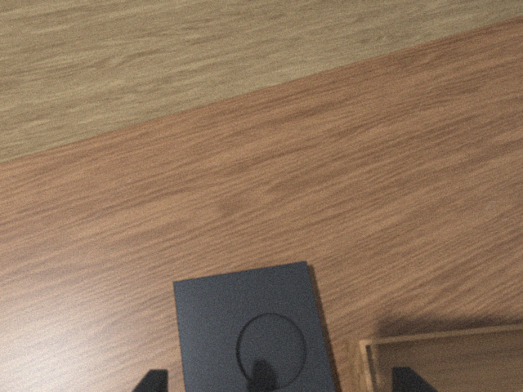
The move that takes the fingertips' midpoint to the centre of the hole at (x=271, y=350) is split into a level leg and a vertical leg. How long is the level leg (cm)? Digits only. 2.0
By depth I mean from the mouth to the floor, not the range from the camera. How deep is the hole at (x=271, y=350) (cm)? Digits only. 0.7
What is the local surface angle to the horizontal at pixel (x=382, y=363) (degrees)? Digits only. 0
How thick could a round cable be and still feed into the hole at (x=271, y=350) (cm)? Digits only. 4.0
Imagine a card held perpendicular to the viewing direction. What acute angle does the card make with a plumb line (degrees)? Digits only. 66
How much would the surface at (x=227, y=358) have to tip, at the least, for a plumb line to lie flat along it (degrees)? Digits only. 90
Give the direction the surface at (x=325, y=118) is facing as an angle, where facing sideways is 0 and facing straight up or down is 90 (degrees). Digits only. 90
